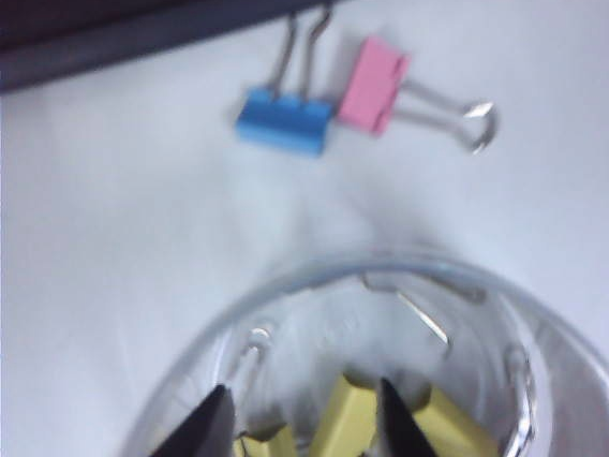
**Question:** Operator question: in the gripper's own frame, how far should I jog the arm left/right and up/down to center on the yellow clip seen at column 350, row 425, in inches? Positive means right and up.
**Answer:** 0.3, -1.8

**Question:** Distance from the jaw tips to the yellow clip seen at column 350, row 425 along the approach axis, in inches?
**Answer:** 1.1

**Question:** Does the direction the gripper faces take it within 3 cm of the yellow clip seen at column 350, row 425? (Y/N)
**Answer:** N

